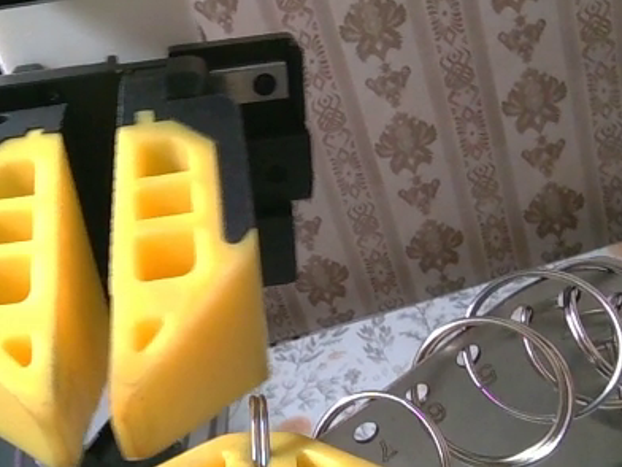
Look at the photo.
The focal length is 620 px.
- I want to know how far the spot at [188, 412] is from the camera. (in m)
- 0.101 m or so.
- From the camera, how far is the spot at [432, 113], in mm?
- Approximately 685 mm.
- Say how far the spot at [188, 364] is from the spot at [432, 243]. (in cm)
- Straight line: 67.8 cm.
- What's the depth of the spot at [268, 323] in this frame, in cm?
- It's 79.5 cm away.
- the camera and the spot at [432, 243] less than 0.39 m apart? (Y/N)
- N
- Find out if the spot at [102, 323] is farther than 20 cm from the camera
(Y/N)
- N
